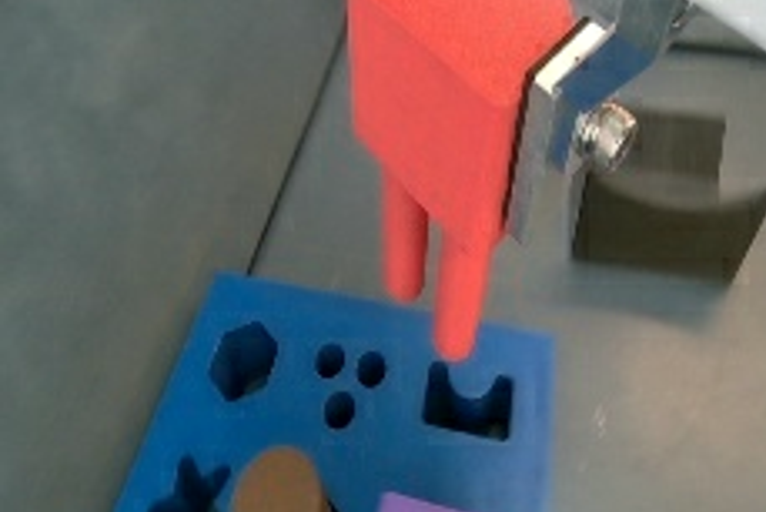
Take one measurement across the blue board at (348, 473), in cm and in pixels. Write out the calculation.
True size ≈ 23.0 cm
Edges: (135, 466), (546, 480)
Size in the image = √((546 - 135)² + (480 - 466)²) = 411 px
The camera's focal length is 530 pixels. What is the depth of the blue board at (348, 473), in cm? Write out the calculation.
Distance = focal length · true size / size in the image = 530 · 23.0 / 411 = 29.7 cm
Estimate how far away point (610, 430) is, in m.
0.343
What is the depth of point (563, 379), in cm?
36.2
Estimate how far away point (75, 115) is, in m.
0.348
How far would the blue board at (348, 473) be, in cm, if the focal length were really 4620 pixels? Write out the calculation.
Distance = focal length · true size / size in the image = 4620 · 23.0 / 411 = 258.5 cm
